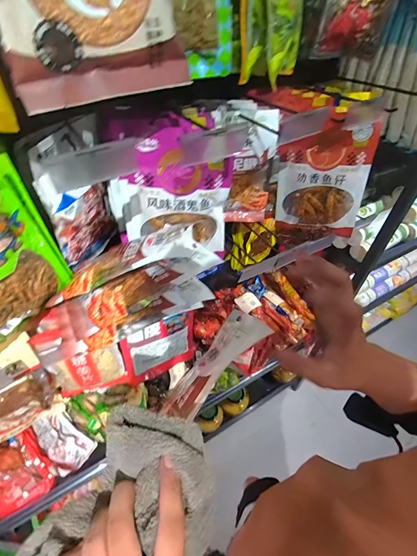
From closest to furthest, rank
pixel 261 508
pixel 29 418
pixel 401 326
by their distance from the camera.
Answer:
pixel 261 508 < pixel 29 418 < pixel 401 326

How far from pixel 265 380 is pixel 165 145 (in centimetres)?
131.0

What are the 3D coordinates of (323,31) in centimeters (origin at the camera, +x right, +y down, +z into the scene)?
(23.6, -50.6, 61.4)

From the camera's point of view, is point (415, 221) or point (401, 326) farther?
point (401, 326)

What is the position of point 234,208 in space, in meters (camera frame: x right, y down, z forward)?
(0.066, -0.172, 0.742)

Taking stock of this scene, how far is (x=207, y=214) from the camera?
0.59 meters

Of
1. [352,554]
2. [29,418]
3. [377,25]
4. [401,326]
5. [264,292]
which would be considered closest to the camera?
[352,554]

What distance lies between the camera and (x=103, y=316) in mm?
443

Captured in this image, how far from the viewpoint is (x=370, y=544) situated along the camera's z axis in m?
0.23

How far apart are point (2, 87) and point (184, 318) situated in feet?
1.76

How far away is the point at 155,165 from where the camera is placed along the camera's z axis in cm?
52.1

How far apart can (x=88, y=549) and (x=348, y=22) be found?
34.11 inches

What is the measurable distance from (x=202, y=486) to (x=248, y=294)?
930 mm

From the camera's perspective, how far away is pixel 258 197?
0.73m

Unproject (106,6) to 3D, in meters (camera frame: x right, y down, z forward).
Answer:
(-0.103, -0.272, 0.300)

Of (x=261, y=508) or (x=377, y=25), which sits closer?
(x=261, y=508)

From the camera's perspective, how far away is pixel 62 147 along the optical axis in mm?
485

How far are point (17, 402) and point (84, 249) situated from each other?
328mm

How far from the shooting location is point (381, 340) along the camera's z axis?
2211mm

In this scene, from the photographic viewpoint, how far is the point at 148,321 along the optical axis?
501 mm

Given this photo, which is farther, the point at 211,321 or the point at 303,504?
the point at 211,321

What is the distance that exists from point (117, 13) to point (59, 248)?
36.5 cm

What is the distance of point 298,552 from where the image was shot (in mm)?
284
